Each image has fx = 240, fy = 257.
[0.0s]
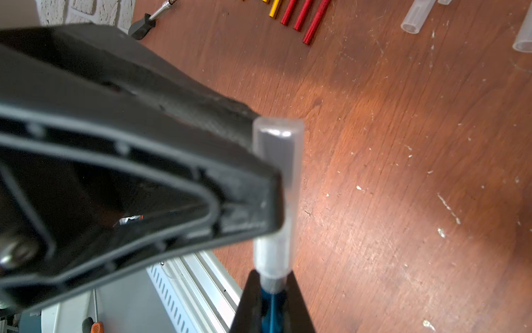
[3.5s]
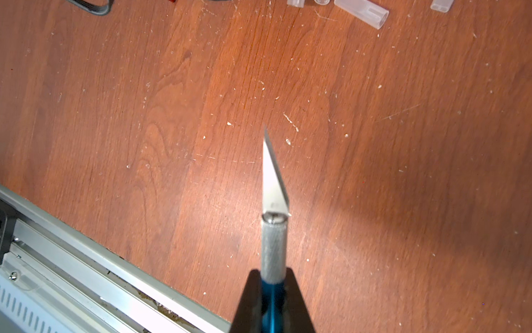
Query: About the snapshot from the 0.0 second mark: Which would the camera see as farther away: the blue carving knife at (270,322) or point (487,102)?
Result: Point (487,102)
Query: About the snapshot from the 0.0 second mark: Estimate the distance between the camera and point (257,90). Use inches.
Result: 10.2 inches
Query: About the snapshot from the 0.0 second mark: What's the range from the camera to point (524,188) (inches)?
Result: 5.0 inches
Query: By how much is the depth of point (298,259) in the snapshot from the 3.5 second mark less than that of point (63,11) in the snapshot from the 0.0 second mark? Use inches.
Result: 11.2 inches
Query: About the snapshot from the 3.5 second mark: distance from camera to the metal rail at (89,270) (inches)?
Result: 10.8 inches
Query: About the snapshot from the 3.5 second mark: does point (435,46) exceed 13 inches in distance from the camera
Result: Nope
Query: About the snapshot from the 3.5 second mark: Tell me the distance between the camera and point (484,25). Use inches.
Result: 6.1 inches
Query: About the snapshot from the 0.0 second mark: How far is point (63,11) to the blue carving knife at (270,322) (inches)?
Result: 26.9 inches
